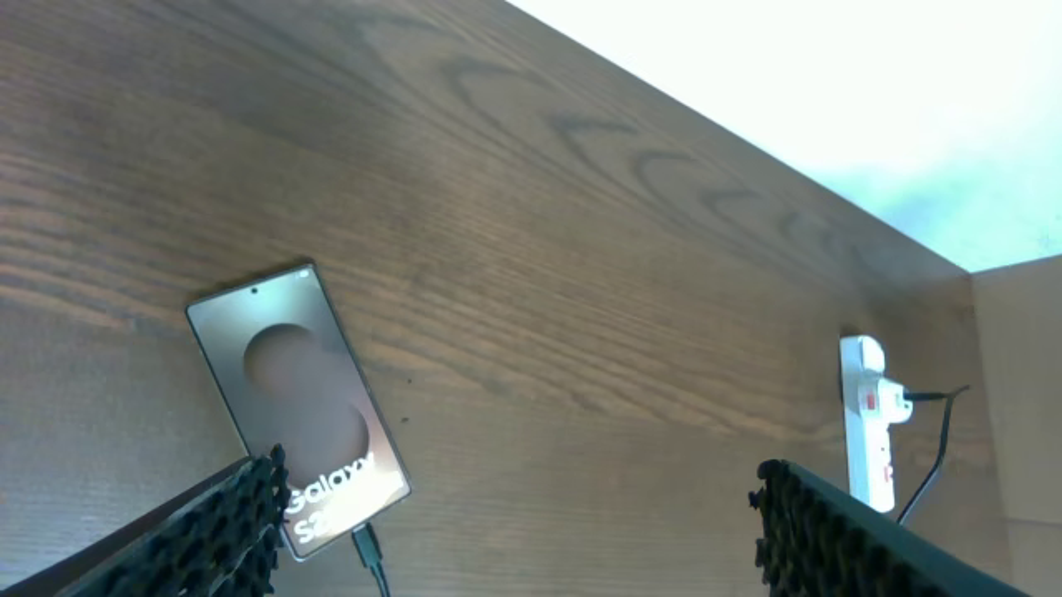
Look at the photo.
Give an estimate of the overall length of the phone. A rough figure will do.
It comes to about 16 centimeters.
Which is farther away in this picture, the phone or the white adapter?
That would be the white adapter.
